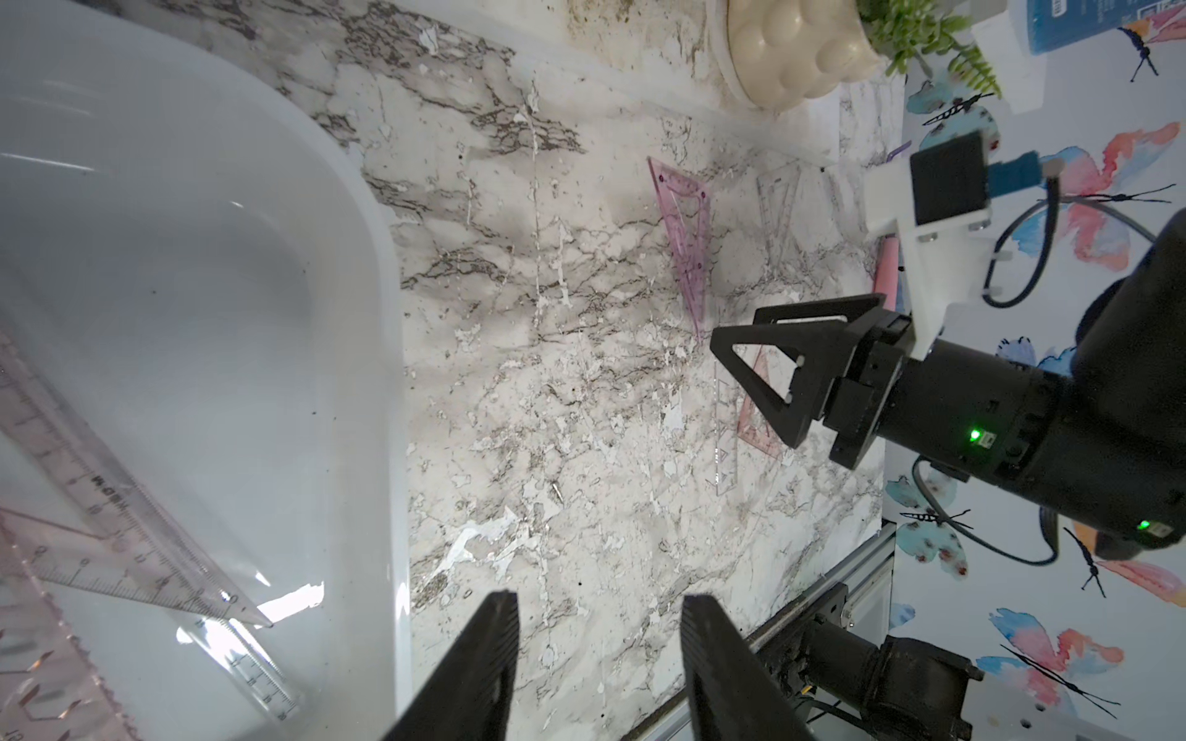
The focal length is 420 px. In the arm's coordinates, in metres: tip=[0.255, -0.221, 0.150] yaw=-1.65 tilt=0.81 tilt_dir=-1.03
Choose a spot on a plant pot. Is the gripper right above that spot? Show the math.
Plant pot: at (800, 47)
Spot straight below the gripper: (411, 482)
Gap right in the image ≈ 0.225 m
Gap up in the image ≈ 0.249 m
Image right, in the arm's axes = (cos(yaw), sin(yaw)) = (cos(-1.65), sin(-1.65)) = (-0.079, -0.997)
Image up, in the arm's axes = (-sin(yaw), cos(yaw)) = (0.997, -0.079)
Move = gap right * image right + gap up * image up = 0.225 * (-0.079, -0.997) + 0.249 * (0.997, -0.079) = (0.230, -0.244) m
Goal = tip + move = (0.255, -0.221) + (0.230, -0.244) = (0.485, -0.465) m
Distance to move = sqrt(0.230^2 + (-0.244)^2) = 0.335 m
Lined up (within 0.02 m)? 0.335 >= 0.02, so no
